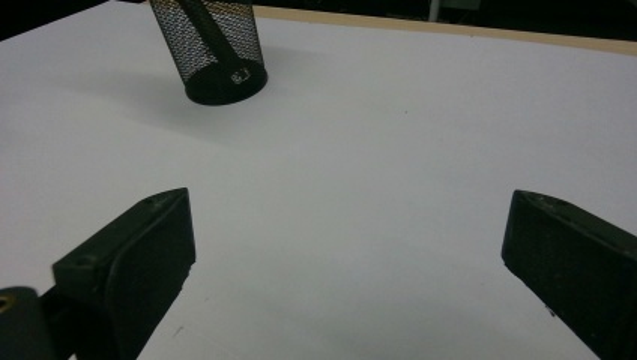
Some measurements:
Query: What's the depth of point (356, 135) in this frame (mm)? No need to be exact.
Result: 258
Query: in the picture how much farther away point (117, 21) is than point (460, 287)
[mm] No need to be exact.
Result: 330
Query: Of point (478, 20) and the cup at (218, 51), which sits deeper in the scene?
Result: point (478, 20)
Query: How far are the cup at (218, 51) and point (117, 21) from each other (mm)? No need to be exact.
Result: 342
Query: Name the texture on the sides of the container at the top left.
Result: Wire mesh
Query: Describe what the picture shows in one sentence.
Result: Two dark gripper fingers reach over a white tabletop, with a black mesh holder containing a dark object standing near the back left.
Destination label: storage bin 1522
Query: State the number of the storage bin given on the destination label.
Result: The storage bin number is 1522.
